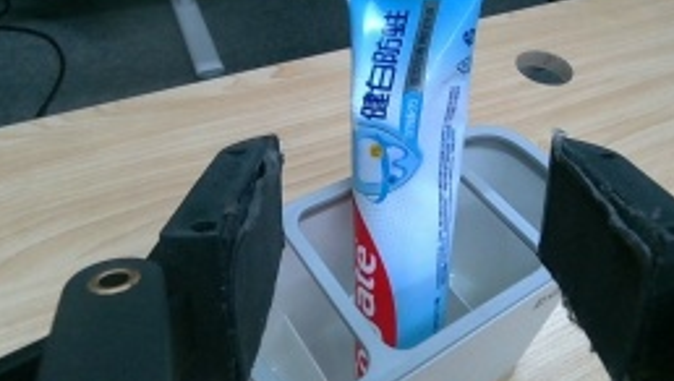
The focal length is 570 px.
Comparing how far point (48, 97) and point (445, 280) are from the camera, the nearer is point (445, 280).
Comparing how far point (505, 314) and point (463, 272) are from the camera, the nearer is point (505, 314).
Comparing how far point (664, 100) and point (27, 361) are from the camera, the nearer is point (27, 361).
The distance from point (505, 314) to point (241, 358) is 5 inches.
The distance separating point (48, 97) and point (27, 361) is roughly 58 inches.
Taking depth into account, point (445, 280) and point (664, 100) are 13 inches apart.
